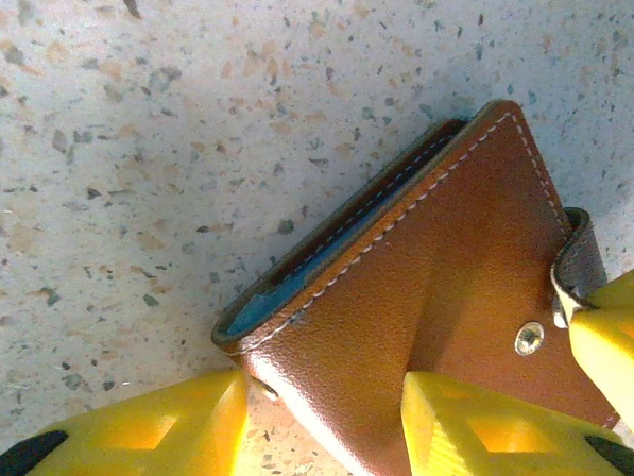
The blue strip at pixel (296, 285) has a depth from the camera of 3 inches.
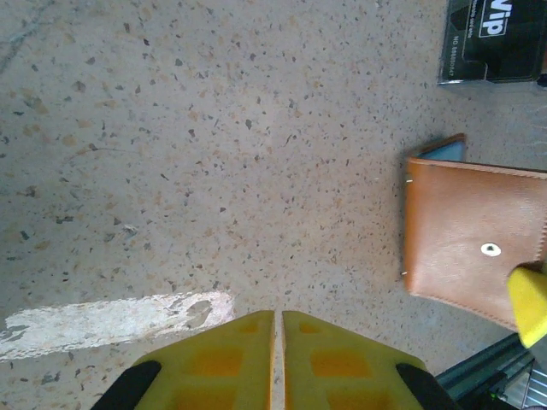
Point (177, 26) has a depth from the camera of 5 inches.
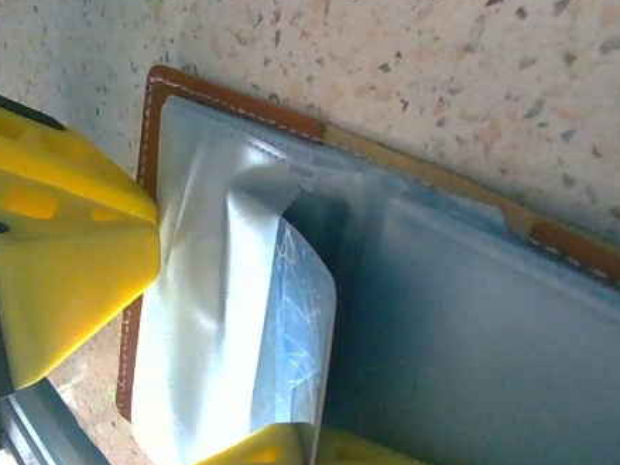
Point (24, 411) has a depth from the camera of 11 inches.
